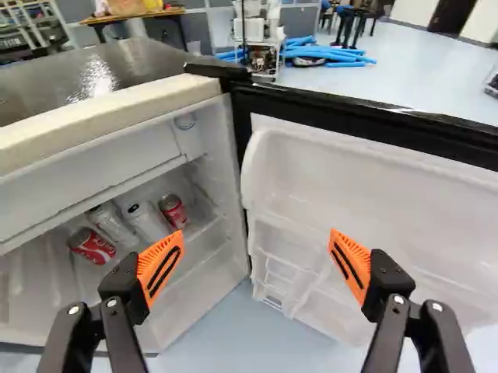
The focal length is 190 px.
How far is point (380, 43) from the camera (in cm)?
379.7
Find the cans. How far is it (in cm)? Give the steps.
Pixel: (92, 244)
Edges: (85, 258), (98, 234)
Apparent size = √((98 - 85)² + (258 - 234)²) = 27 px
Actual size ≈ 6.1 cm
Depth = focal length · actual size / apparent size = 190 · 6.1 / 27 = 42.9 cm
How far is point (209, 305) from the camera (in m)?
0.749
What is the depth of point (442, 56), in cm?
323.5
